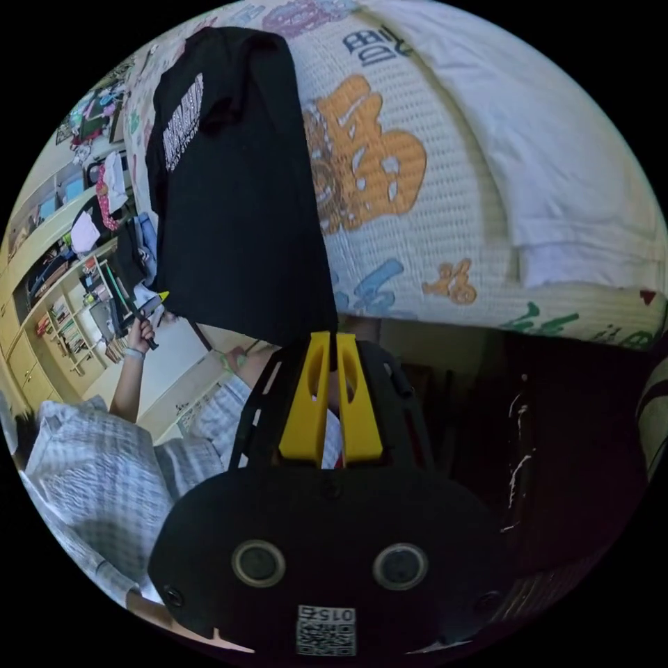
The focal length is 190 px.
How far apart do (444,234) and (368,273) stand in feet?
0.27

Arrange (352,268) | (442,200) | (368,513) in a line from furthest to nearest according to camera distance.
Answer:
(352,268), (442,200), (368,513)

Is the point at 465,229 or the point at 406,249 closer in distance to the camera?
the point at 465,229

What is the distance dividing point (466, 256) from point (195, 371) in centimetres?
284.9

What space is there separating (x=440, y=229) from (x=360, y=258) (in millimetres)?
80

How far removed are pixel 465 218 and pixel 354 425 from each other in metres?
0.16

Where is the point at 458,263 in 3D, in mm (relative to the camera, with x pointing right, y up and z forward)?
(102, 64, 138)

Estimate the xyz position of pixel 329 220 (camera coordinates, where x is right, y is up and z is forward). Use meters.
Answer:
(-0.006, 0.117, 0.170)

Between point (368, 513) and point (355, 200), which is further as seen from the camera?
point (355, 200)

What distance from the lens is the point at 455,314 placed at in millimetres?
176

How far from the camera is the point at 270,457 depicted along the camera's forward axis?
0.184ft

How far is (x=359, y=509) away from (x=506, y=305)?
0.19 metres

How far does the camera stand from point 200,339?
7.978ft

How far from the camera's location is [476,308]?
158 mm

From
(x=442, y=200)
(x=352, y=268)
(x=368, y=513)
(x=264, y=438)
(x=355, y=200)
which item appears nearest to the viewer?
(x=368, y=513)

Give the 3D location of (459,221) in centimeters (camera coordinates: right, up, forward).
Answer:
(9.4, 9.0, 11.5)

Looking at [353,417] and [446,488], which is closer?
[446,488]

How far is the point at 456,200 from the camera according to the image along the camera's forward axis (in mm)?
107

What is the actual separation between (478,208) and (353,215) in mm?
106

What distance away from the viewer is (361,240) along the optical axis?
0.553 ft

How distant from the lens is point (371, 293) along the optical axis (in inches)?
7.96

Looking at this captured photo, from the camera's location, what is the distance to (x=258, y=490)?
0.04m

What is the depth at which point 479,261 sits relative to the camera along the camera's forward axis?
0.13 metres
